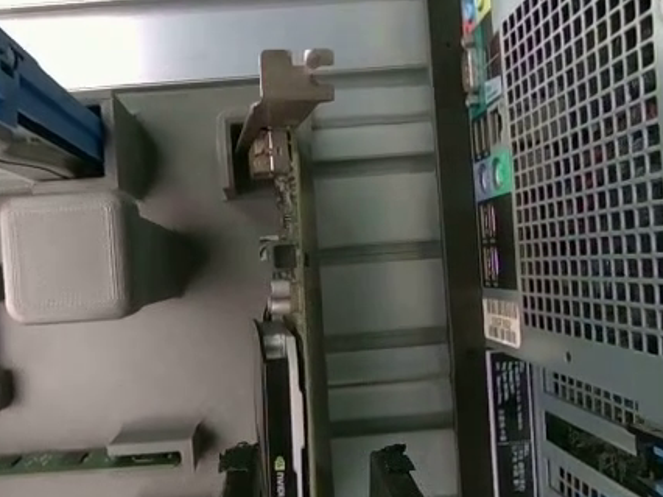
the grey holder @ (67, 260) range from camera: 130 millimeters.
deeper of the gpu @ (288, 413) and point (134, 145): Point (134, 145).
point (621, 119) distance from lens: 164 millimeters.
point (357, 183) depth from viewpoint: 284 millimeters.
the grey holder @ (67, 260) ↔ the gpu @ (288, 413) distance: 95 millimeters.
